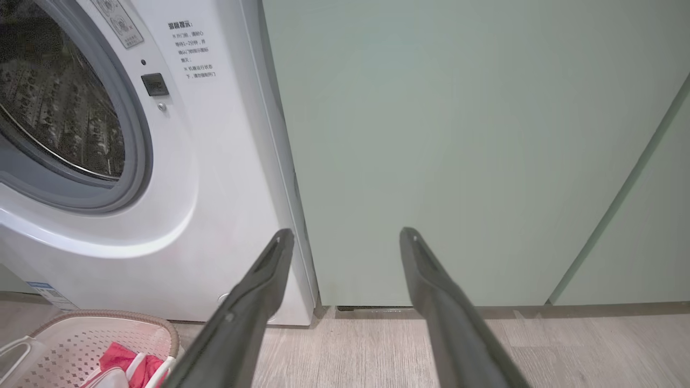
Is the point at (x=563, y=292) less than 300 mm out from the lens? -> no
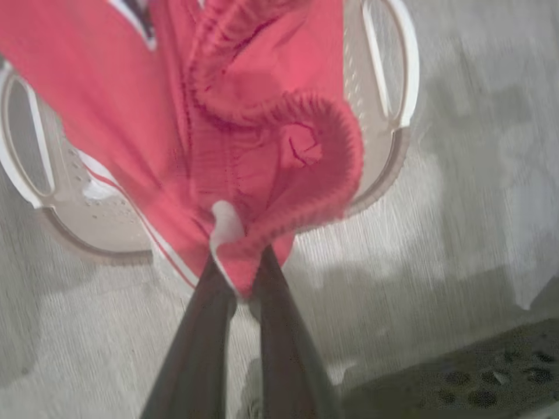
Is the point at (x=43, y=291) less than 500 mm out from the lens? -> yes
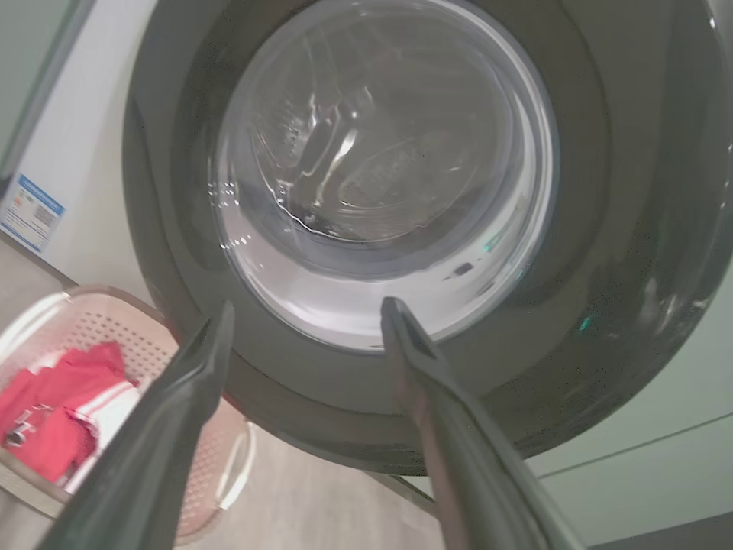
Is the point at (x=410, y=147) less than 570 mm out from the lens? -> yes
